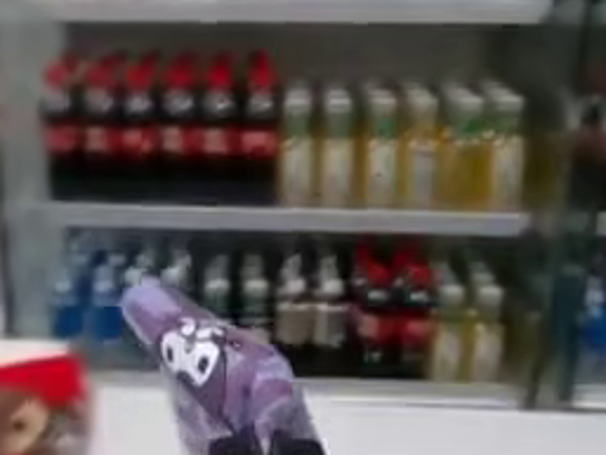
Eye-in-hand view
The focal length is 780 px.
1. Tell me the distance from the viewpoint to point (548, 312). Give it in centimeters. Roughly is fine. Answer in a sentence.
From the viewpoint of this photo, point (548, 312) is 139 cm away.
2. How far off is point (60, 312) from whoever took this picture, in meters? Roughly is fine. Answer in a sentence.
In this image, the depth of point (60, 312) is roughly 1.45 m.
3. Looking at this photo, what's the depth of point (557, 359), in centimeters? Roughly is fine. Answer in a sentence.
Point (557, 359) appears at a camera distance of 143 cm.
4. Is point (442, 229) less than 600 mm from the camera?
No
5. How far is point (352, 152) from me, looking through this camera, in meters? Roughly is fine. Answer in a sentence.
Point (352, 152) is at a depth of 1.41 m.
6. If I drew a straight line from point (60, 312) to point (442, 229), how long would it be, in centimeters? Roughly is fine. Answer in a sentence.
The direct distance between point (60, 312) and point (442, 229) works out to 73 cm.
